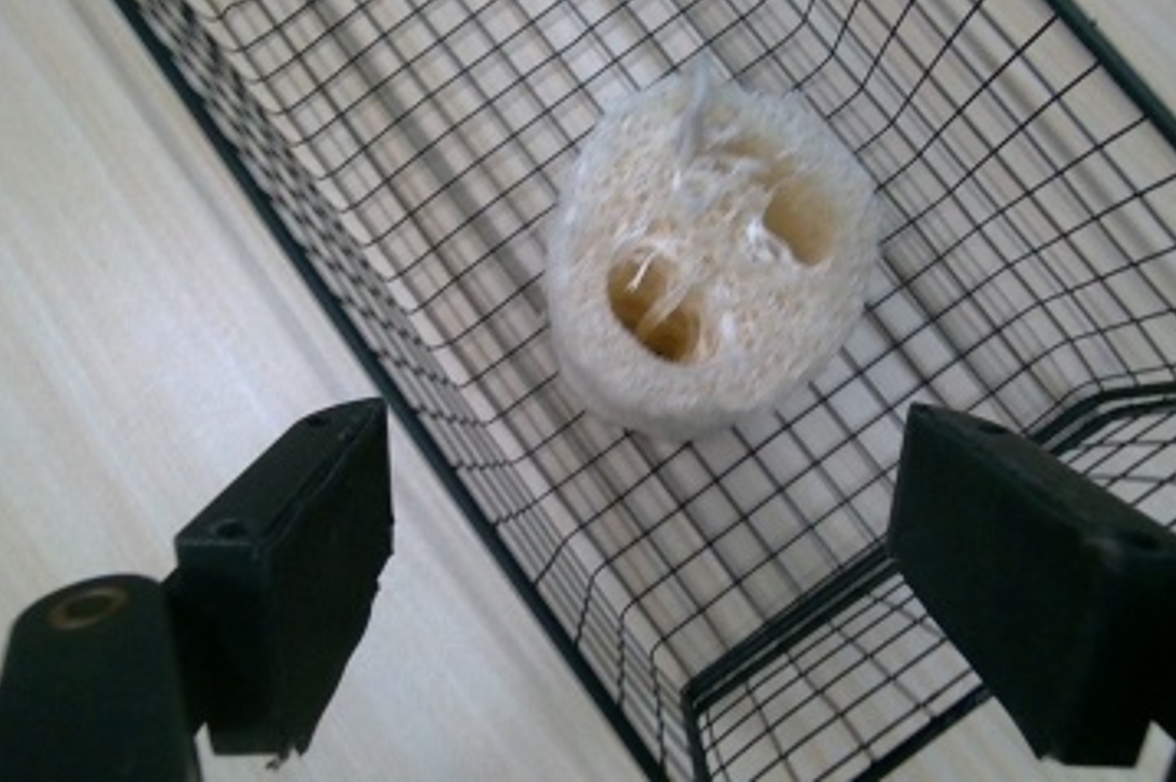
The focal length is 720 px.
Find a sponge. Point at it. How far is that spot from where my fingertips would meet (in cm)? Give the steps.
Where the fingertips would meet: pixel (626, 429), depth ≈ 11.2 cm
Sponge: pixel (714, 244), depth ≈ 12.9 cm
Ahead = object depth - fingertip depth = 12.9 - 11.2 = 1.7 cm
Right of the fingertips ≈ 1.7 cm
Down from the fingertips ≈ -3.2 cm
Total distance = sqrt(ahead^2 + right^2 + down^2) = sqrt(1.7^2 + 1.7^2 + (-3.2)^2) = 4.0 cm
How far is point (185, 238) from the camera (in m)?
0.22
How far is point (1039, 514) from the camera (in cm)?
7.0
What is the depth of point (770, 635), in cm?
19.9
